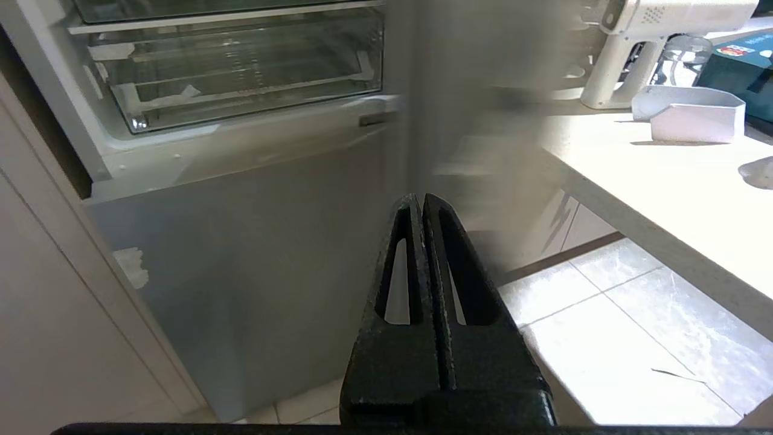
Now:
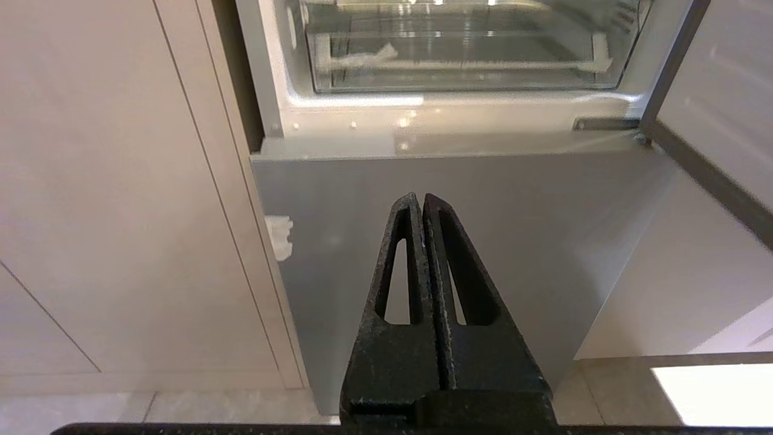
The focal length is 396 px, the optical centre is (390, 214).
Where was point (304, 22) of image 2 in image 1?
[104, 76]
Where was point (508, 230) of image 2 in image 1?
[332, 212]
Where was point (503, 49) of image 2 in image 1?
[288, 74]
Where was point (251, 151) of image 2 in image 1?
[82, 198]
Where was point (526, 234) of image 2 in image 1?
[346, 212]
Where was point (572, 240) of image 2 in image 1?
[382, 208]
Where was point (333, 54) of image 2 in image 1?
[142, 99]
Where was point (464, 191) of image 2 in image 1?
[287, 190]
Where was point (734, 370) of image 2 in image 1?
[535, 273]
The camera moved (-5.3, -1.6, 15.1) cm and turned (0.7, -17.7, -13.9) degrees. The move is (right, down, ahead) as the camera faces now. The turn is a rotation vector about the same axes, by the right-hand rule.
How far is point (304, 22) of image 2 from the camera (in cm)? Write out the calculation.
In image 1: (104, 76)
Lens distortion: small
Corrected for the turn = (104, 76) rotated by (-0.7, 17.7, 13.9) degrees = (293, 58)
Parallax in y = 58 − 22 = 36 px
Pixels from centre = 58 − 214 = -156 px
Depth = (focal length × move down − pixels from centre × move ahead) / parallax = (396 × (-1.6) − (-156) × 15.1) / 36 = (-633.6 − (-2355.6)) / 36 = 1722 / 36 = 47.8 cm
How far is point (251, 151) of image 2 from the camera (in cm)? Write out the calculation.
In image 1: (82, 198)
Lens distortion: small
Corrected for the turn = (82, 198) rotated by (-0.7, 17.7, 13.9) degrees = (253, 156)
Parallax in y = 156 − 151 = 5 px, too small to triangulate
Estimated depth ≈ 58.6 cm
